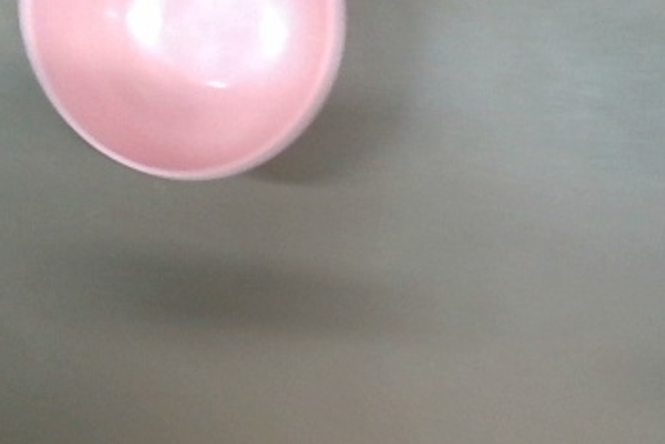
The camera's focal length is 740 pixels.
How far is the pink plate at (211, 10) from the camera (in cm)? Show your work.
Physical size ≈ 13.8 cm
Opposite edges: (19, 10), (343, 10)
Apparent size = 343 − 19 = 324 px
Distance = focal length × physical size ÷ apparent size = 740 × 13.8 ÷ 324 = 31.5 cm
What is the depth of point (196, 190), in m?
0.38
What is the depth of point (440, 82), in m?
0.36
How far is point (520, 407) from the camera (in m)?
0.40
